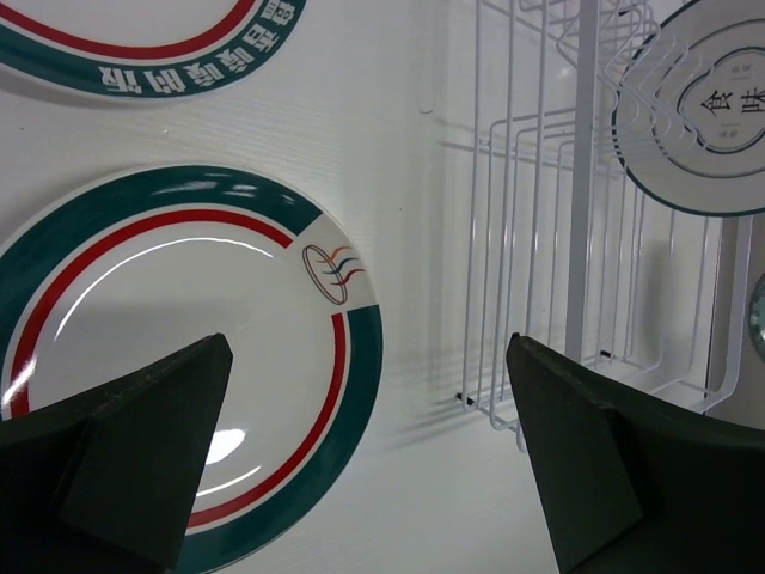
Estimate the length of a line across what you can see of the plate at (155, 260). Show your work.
Actual size ~ 19.8 cm
Edges: (47, 211), (340, 470)
Size in the image = sqrt((340 - 47)**2 + (470 - 211)**2) = 391 px
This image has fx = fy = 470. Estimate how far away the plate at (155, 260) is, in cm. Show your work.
Depth = focal length * actual size / size in the image = 470 * 19.8 / 391 = 23.8 cm
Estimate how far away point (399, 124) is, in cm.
30.6
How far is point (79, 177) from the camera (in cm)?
19.8
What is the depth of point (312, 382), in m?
0.276
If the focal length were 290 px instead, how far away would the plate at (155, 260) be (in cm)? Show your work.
Depth = focal length * actual size / size in the image = 290 * 19.8 / 391 = 14.7 cm
